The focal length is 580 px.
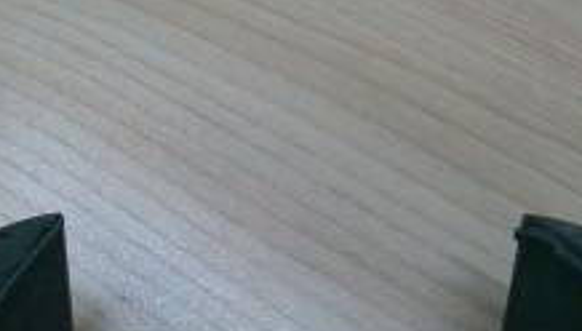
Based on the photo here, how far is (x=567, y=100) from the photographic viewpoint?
0.139 metres

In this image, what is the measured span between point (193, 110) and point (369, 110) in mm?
39

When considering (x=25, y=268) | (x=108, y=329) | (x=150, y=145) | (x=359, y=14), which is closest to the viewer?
(x=25, y=268)

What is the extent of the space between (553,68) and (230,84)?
7.6 centimetres

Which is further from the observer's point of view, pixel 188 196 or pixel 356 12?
pixel 356 12

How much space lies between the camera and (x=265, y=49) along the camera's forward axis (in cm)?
14.1

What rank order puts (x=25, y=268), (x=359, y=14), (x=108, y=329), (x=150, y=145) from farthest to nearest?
(x=359, y=14)
(x=150, y=145)
(x=108, y=329)
(x=25, y=268)

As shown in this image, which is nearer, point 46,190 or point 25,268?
point 25,268

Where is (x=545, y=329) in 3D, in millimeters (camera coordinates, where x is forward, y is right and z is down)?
(83, 35, 23)

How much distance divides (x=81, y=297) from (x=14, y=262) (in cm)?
3.9

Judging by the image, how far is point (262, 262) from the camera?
11.2 cm

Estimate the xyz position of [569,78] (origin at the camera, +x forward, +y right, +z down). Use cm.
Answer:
(14.3, 6.4, -2.0)

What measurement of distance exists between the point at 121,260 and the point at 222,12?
6.9cm

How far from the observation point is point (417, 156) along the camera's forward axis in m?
0.128

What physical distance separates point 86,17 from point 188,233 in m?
0.065

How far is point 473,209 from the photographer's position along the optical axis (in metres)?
0.122

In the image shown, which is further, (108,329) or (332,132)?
(332,132)

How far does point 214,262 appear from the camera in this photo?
11.1 cm

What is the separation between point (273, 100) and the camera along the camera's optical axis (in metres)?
0.133

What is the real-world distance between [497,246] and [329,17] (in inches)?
2.69

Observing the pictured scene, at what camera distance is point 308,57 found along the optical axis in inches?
5.53

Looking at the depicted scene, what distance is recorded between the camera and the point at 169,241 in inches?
4.45

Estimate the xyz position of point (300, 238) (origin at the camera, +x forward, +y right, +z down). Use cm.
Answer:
(11.5, 0.2, 1.5)
